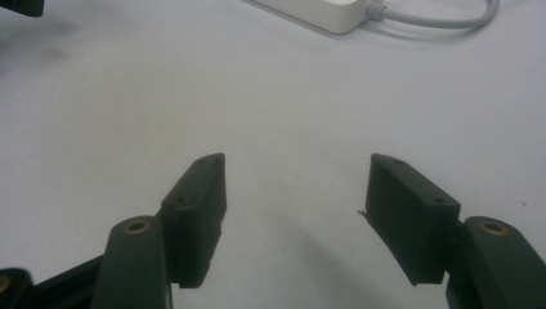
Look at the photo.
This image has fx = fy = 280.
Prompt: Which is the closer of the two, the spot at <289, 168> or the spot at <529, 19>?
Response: spot at <289, 168>

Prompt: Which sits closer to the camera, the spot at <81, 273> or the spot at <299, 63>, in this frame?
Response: spot at <81, 273>

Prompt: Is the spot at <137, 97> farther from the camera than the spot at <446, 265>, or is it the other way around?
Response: spot at <137, 97>

